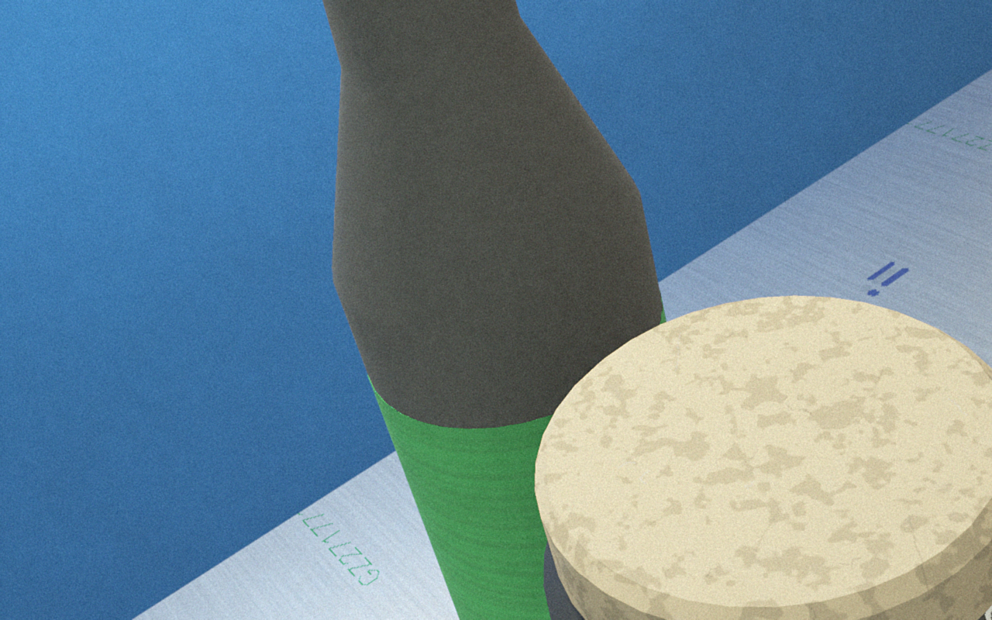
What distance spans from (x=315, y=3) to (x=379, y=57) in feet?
0.999

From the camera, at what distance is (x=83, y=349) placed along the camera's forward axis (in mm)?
500

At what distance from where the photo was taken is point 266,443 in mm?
565

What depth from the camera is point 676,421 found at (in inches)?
6.92

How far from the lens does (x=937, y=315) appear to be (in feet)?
1.348

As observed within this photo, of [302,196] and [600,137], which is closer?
[600,137]

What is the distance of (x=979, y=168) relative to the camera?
470 millimetres

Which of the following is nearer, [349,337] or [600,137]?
[600,137]

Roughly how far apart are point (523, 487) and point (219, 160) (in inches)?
11.65

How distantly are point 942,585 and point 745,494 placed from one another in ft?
0.084

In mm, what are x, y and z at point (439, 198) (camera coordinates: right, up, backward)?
(-9, 19, -217)

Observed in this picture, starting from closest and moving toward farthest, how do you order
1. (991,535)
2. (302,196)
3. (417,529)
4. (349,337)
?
1. (991,535)
2. (417,529)
3. (302,196)
4. (349,337)

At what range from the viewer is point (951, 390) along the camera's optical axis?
168mm

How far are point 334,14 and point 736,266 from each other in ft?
0.885

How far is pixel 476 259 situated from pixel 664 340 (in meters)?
0.042

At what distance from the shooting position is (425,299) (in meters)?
0.224

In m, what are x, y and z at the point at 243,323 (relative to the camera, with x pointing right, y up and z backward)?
(-0.103, -0.006, -0.536)

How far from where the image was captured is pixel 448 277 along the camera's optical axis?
0.221 m

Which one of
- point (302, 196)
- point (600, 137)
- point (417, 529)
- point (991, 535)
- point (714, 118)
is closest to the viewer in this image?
point (991, 535)

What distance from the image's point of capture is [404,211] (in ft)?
0.722

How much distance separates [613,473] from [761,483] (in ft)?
0.063

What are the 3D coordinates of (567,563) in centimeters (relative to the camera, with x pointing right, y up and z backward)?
(0.9, -3.2, -16.4)
